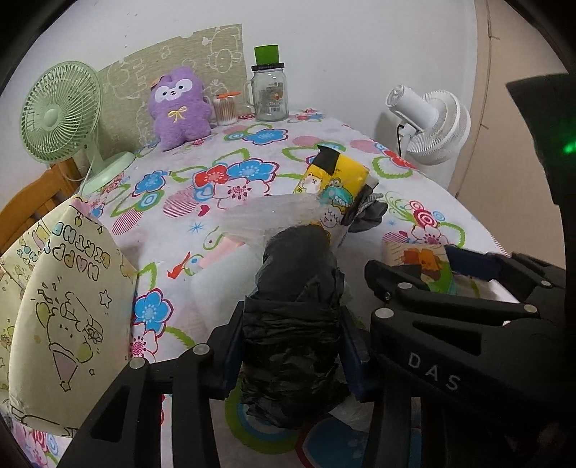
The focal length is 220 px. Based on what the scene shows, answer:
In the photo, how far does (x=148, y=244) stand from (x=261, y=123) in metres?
0.382

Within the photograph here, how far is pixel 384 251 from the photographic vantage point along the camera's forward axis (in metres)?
0.156

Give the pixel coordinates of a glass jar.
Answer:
[268,94]

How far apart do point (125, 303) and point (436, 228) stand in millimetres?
291

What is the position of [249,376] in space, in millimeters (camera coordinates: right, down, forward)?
(-18, 55, 86)

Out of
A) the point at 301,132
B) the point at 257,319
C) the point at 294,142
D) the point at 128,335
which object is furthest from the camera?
the point at 301,132

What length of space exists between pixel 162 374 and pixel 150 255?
161 millimetres

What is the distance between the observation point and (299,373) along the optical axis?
3.05 inches

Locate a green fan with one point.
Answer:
(61, 115)

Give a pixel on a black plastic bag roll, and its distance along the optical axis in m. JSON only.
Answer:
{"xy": [292, 317], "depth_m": 0.088}

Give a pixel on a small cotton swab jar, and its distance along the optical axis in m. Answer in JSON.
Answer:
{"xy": [225, 108], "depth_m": 0.428}

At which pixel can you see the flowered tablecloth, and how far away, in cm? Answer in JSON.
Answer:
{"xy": [223, 169], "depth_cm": 28.8}

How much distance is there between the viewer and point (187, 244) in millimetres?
195

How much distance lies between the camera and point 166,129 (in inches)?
14.36

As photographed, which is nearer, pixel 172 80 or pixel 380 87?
pixel 172 80

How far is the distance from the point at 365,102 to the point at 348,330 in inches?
30.71

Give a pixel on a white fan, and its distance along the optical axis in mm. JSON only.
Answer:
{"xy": [428, 122], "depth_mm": 497}

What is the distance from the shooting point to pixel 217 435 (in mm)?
91

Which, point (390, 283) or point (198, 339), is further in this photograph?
point (198, 339)

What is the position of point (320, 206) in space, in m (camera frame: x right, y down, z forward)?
(0.021, -0.031, 0.150)

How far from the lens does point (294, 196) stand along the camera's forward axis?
162 mm

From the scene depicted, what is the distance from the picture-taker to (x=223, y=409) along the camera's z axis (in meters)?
0.103

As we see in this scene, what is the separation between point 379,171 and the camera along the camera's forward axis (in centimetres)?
26.4
